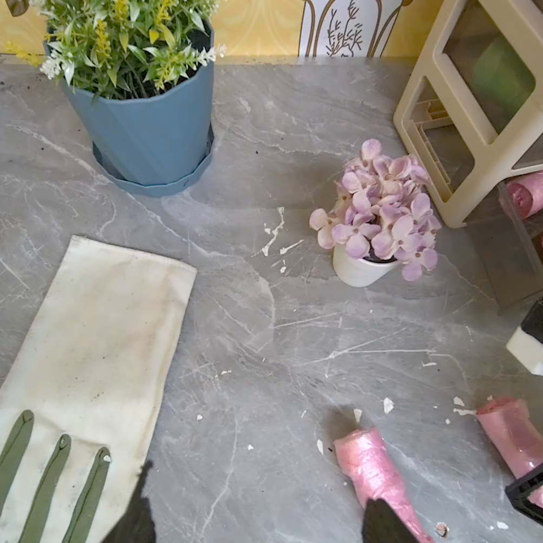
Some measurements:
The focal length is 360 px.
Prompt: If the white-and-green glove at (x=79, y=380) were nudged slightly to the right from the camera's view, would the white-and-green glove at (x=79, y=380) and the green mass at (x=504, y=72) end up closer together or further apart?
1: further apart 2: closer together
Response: 2

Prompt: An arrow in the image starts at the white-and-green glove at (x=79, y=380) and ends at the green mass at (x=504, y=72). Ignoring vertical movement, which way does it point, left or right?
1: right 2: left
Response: 1

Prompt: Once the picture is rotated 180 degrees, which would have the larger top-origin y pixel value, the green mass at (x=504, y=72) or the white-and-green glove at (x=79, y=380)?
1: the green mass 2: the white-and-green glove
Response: 1

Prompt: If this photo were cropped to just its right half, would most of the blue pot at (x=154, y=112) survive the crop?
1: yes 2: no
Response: 2

